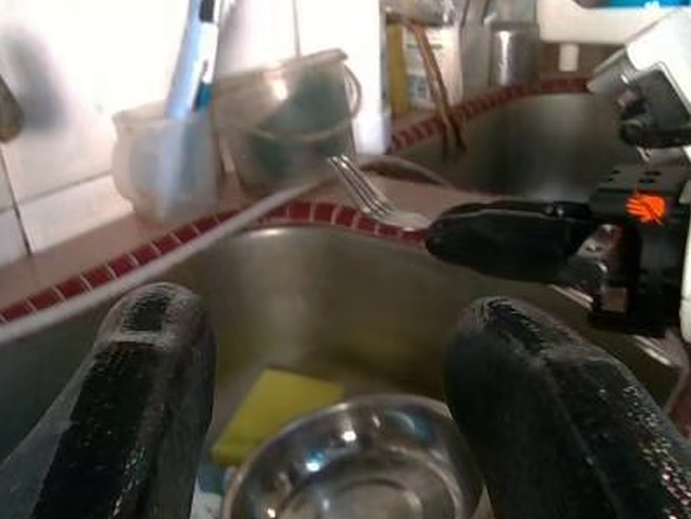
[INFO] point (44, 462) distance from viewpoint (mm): 61
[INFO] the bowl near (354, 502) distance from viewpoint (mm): 392
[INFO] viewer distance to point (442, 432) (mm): 401
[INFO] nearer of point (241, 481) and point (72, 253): point (241, 481)
